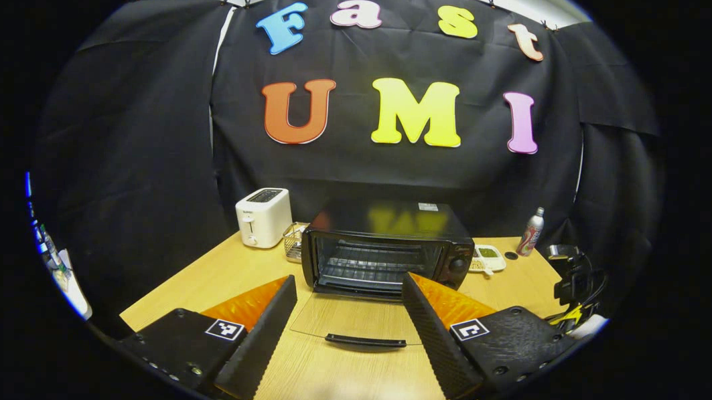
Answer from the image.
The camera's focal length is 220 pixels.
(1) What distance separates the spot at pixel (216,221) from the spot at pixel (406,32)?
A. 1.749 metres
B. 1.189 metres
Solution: B
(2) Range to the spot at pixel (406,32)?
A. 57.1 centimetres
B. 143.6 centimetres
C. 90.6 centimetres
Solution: A
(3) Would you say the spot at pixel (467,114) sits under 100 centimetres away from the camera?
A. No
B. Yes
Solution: B
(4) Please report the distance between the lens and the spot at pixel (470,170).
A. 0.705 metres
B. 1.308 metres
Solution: A
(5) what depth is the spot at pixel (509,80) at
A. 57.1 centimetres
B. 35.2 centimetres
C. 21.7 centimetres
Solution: A
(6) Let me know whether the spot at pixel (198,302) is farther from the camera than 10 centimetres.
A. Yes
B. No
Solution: A
